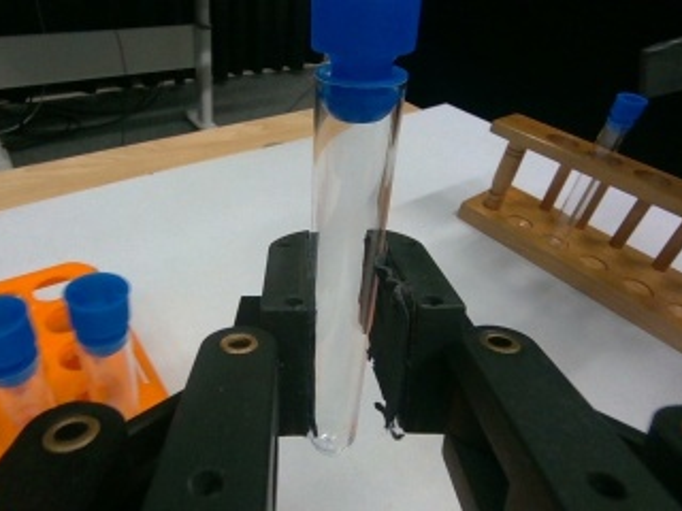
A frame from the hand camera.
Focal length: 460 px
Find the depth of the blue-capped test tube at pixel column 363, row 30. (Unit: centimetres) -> Roughly 5.8 centimetres.
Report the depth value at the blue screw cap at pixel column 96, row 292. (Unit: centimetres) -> About 12.2 centimetres from the camera.
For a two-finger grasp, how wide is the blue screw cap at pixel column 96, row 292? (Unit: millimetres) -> Something like 14 millimetres.
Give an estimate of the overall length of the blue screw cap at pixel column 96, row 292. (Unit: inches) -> Maybe 0.9 inches.
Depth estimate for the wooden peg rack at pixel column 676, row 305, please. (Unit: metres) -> Approximately 0.306 metres.
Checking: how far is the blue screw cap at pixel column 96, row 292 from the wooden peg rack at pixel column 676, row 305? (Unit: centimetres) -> About 35.8 centimetres, straight-line.
